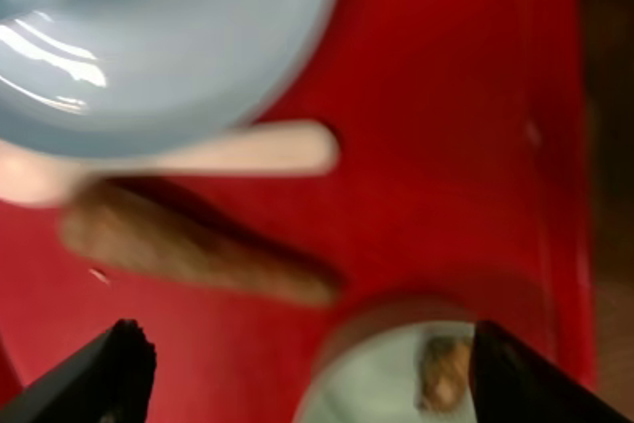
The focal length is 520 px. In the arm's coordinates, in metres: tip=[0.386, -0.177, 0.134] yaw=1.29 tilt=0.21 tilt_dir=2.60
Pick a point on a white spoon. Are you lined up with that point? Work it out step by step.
White spoon: at (276, 149)
Going straight down, the gripper lands at: (292, 159)
Error right in the image ≈ -0.006 m
Error up in the image ≈ 0.004 m
Image right, in the arm's axes = (cos(yaw), sin(yaw)) = (cos(1.29), sin(1.29)) = (0.277, 0.961)
Image up, in the arm's axes = (-sin(yaw), cos(yaw)) = (-0.961, 0.277)
Move = error right · image right + error up · image up = -0.006 · (0.277, 0.961) + 0.004 · (-0.961, 0.277) = (-0.006, -0.005) m
Target = tip + move = (0.386, -0.177) + (-0.006, -0.005) = (0.380, -0.182) m
Distance to move = √((-0.006)² + (-0.005)²) = 0.008 m
Lined up (within 0.02 m)? 0.008 < 0.02, so yes
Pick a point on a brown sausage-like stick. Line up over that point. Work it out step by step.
Brown sausage-like stick: at (124, 231)
Going straight down, the gripper lands at: (292, 159)
Error right in the image ≈ -0.067 m
Error up in the image ≈ -0.024 m
Image right, in the arm's axes = (cos(yaw), sin(yaw)) = (cos(1.29), sin(1.29)) = (0.277, 0.961)
Image up, in the arm's axes = (-sin(yaw), cos(yaw)) = (-0.961, 0.277)
Move = error right · image right + error up · image up = -0.067 · (0.277, 0.961) + (-0.024) · (-0.961, 0.277) = (0.005, -0.071) m
Target = tip + move = (0.386, -0.177) + (0.005, -0.071) = (0.391, -0.248) m
Distance to move = √(0.005² + (-0.071)²) = 0.071 m
Lined up already (within 0.02 m)? 0.071 ≥ 0.02, so no
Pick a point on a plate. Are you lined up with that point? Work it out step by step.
Plate: at (127, 71)
Going straight down, the gripper lands at: (292, 159)
Error right in the image ≈ -0.068 m
Error up in the image ≈ 0.038 m
Image right, in the arm's axes = (cos(yaw), sin(yaw)) = (cos(1.29), sin(1.29)) = (0.277, 0.961)
Image up, in the arm's axes = (-sin(yaw), cos(yaw)) = (-0.961, 0.277)
Move = error right · image right + error up · image up = -0.068 · (0.277, 0.961) + 0.038 · (-0.961, 0.277) = (-0.055, -0.055) m
Target = tip + move = (0.386, -0.177) + (-0.055, -0.055) = (0.331, -0.232) m
Distance to move = √((-0.055)² + (-0.055)²) = 0.078 m
Lined up (within 0.02 m)? 0.078 ≥ 0.02, so no
